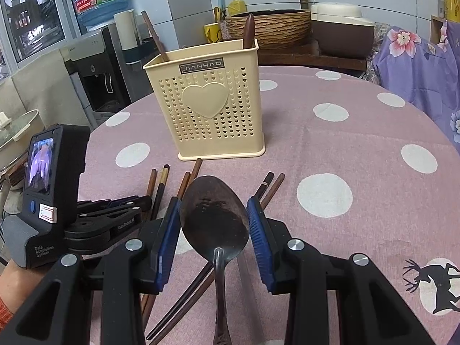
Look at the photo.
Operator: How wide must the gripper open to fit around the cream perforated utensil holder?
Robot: The true width of the cream perforated utensil holder is 13.0 cm.
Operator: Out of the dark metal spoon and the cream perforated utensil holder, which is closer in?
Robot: In the comparison between the dark metal spoon and the cream perforated utensil holder, the closer to the camera is the dark metal spoon.
